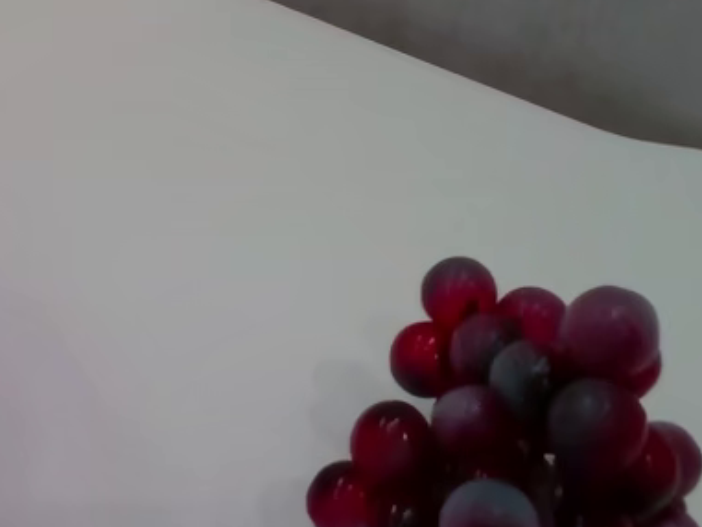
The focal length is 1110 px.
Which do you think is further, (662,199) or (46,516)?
(662,199)

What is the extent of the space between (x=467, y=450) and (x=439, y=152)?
8.99 inches

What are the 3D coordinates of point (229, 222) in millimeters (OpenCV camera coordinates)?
(-41, -14, 375)

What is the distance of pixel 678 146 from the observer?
49.7cm

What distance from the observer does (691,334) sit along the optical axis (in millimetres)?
377

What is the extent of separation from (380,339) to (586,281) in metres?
0.092

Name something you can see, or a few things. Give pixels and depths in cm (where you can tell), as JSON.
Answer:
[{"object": "grapes", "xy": [529, 489]}, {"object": "worktop", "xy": [255, 210], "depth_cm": 38.4}]

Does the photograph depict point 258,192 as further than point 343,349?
Yes

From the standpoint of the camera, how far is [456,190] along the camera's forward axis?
0.427 meters

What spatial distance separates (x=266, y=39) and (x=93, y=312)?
0.225 meters

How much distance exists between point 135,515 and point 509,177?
234mm

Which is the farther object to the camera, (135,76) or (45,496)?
(135,76)

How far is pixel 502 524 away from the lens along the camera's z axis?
0.213m

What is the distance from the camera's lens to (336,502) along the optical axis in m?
0.251

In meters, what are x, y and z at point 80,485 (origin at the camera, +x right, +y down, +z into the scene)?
(-0.065, 0.053, 0.265)

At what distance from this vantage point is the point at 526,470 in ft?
0.776

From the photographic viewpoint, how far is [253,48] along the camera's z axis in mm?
498

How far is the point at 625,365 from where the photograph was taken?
9.20 inches
